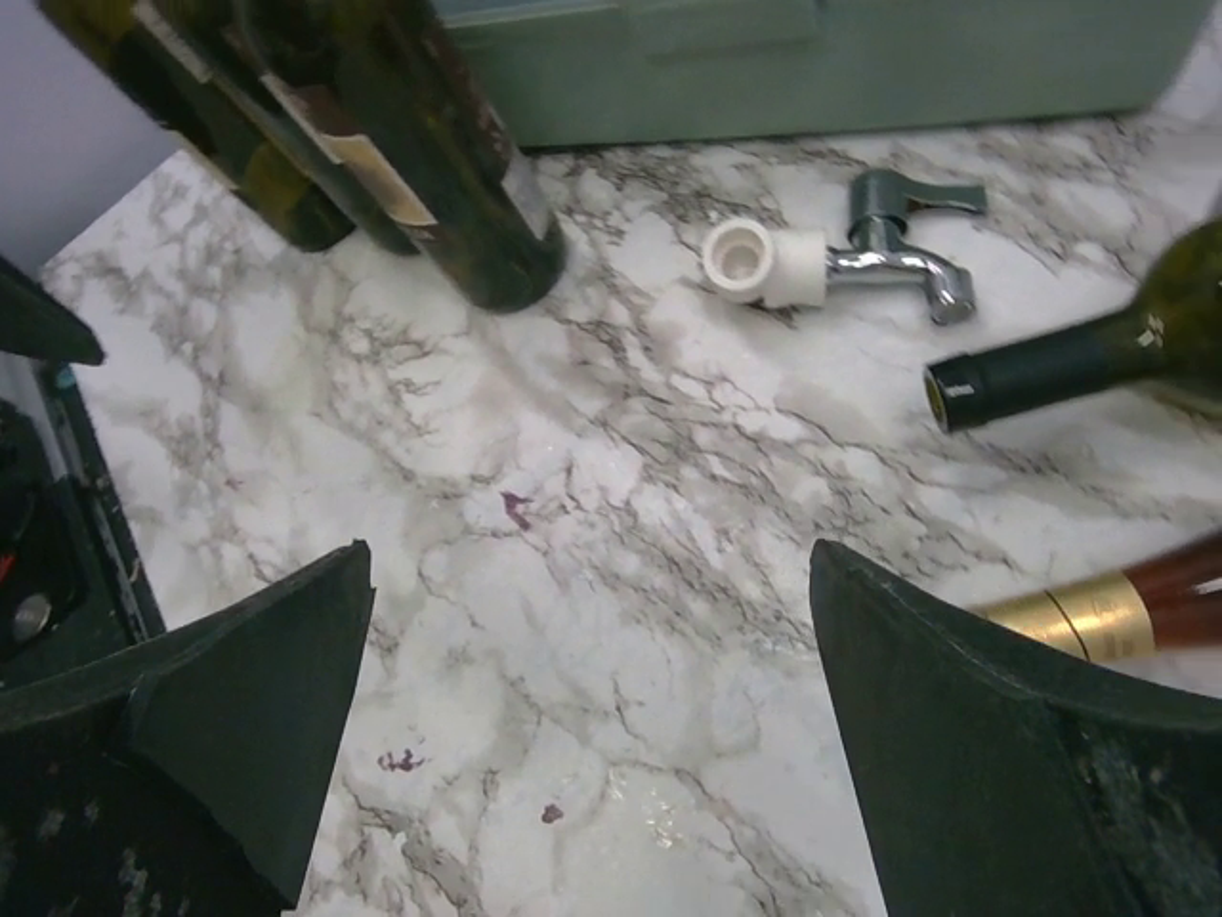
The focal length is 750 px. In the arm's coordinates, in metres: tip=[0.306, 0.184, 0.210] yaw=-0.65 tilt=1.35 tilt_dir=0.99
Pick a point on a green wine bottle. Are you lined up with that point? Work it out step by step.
Green wine bottle: at (163, 77)
Going straight down, the gripper lands at: (746, 709)
Error right in the picture ≈ -0.268 m
Error up in the picture ≈ 0.324 m
Picture right, in the arm's axes = (cos(yaw), sin(yaw)) = (cos(-0.65), sin(-0.65)) = (0.796, -0.605)
Picture up, in the arm's axes = (-sin(yaw), cos(yaw)) = (0.605, 0.796)
Move = error right * picture right + error up * picture up = -0.268 * (0.796, -0.605) + 0.324 * (0.605, 0.796) = (-0.017, 0.420) m
Goal = tip + move = (0.306, 0.184) + (-0.017, 0.420) = (0.289, 0.604) m
Length of the move = sqrt((-0.017)^2 + 0.420^2) = 0.420 m
Lined up (within 0.02 m)? 0.420 >= 0.02, so no
